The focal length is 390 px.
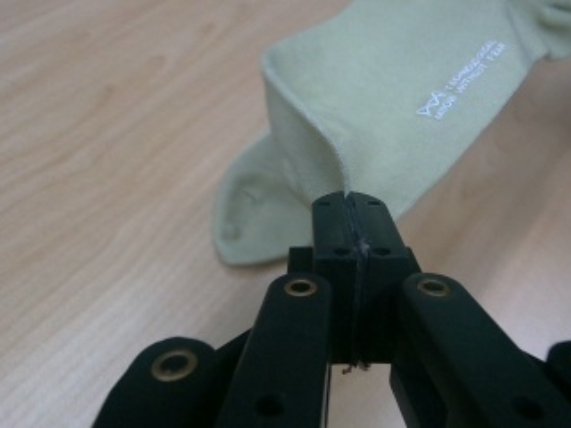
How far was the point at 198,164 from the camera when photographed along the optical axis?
0.228 metres

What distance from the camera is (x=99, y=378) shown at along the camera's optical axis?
0.556ft

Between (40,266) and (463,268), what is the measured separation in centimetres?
21.0

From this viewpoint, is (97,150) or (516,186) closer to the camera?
(516,186)

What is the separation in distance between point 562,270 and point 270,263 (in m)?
0.147

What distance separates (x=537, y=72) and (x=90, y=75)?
1.025 ft

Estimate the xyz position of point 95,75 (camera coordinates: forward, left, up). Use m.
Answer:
(0.272, 0.129, 0.095)

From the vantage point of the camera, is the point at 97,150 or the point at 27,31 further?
the point at 27,31

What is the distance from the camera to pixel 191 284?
0.624ft

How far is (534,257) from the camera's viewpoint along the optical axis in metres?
0.189

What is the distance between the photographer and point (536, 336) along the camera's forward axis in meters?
0.169

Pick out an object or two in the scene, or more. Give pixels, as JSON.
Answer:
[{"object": "pale green sock", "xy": [395, 98]}]

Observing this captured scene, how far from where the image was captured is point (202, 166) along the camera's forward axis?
0.228m

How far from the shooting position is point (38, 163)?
23.3 centimetres

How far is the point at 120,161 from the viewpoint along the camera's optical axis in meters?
0.231

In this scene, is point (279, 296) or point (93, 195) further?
point (93, 195)

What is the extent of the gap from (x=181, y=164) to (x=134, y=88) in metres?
0.077

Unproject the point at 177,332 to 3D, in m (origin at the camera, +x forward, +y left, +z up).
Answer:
(0.178, 0.049, -0.054)
